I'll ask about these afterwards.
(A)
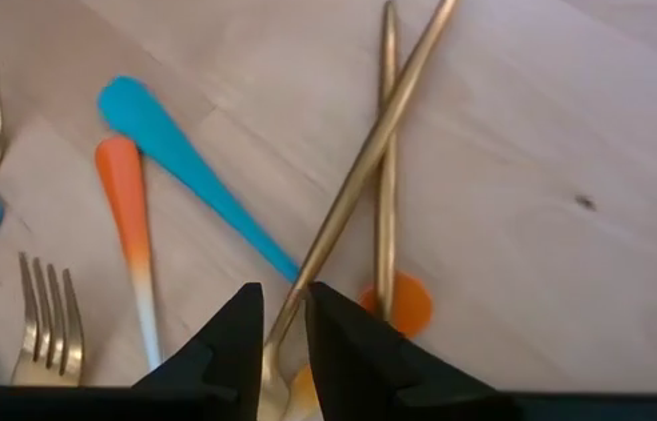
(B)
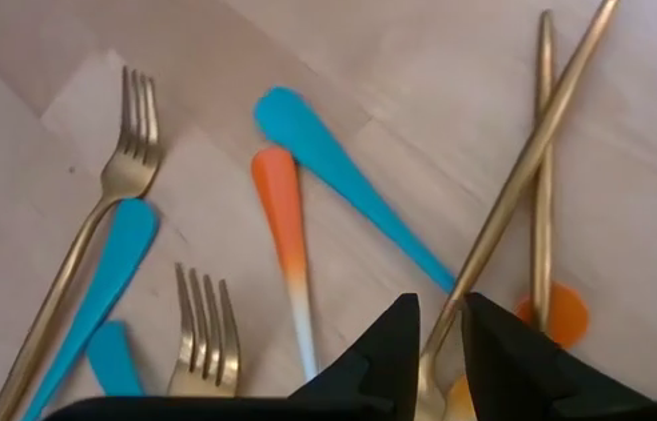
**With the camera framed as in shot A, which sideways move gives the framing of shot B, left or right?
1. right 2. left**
2.

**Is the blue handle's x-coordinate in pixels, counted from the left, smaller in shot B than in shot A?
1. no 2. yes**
1.

